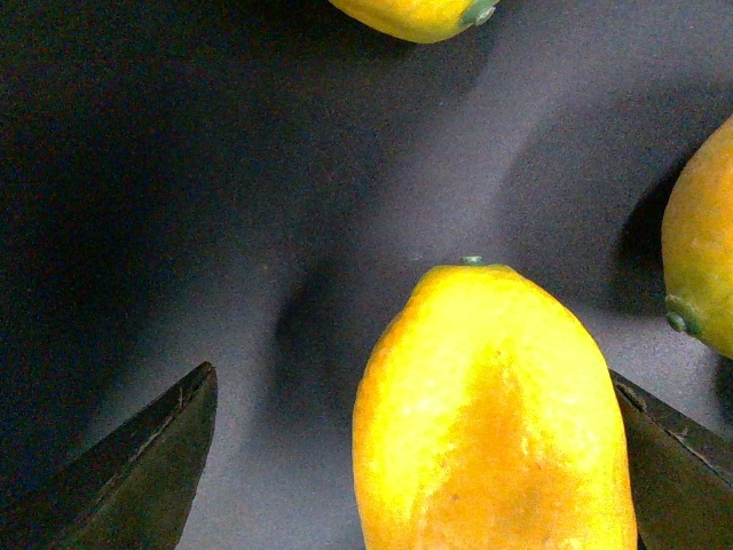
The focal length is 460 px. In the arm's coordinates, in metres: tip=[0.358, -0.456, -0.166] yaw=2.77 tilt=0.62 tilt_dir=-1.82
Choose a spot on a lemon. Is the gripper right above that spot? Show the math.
Lemon: at (493, 414)
Where the gripper would land: (402, 382)
Error right in the image: about 0.015 m
Error up in the image: about -0.002 m
Image right, in the arm's axes = (cos(yaw), sin(yaw)) = (cos(2.77), sin(2.77)) = (-0.932, 0.363)
Image up, in the arm's axes = (-sin(yaw), cos(yaw)) = (-0.363, -0.932)
Move = error right * image right + error up * image up = 0.015 * (-0.932, 0.363) + (-0.002) * (-0.363, -0.932) = (-0.013, 0.007) m
Target = tip + move = (0.358, -0.456) + (-0.013, 0.007) = (0.345, -0.449) m
Distance to move = sqrt((-0.013)^2 + 0.007^2) = 0.015 m
Lined up (within 0.02 m)? 0.015 < 0.02, so yes
